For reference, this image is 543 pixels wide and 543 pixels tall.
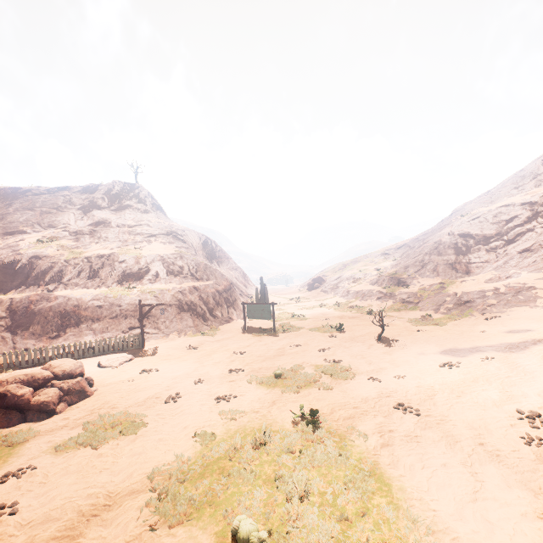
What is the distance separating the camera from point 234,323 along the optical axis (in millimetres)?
24344

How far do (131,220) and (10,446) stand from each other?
36.9 meters

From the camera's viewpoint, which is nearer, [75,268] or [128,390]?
[128,390]

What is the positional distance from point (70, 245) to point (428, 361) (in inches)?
1301

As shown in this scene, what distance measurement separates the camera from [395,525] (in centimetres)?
463

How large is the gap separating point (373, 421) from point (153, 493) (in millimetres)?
5729

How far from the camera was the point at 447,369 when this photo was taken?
10844 millimetres

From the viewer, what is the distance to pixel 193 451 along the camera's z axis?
6.83 meters

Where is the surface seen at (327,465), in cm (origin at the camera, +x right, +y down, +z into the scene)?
(125, 430, 602)

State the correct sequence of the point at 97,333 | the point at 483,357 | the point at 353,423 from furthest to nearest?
1. the point at 97,333
2. the point at 483,357
3. the point at 353,423

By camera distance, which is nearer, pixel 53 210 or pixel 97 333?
pixel 97 333

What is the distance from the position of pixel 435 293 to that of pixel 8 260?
38.2 m

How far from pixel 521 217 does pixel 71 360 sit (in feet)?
119

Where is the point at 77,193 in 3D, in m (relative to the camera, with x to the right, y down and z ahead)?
(-30.66, -12.28, 42.94)

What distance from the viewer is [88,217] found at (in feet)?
124

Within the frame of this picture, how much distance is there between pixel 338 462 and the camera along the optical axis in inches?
239

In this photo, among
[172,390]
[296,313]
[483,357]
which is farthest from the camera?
[296,313]

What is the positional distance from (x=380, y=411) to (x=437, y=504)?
3.17 metres

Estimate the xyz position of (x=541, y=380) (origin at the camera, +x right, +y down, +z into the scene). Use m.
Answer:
(8.93, 3.60, 8.98)

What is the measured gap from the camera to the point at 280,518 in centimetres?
483

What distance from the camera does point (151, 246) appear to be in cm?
2952

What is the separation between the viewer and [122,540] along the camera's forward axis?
461 cm

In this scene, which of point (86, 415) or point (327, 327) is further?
point (327, 327)
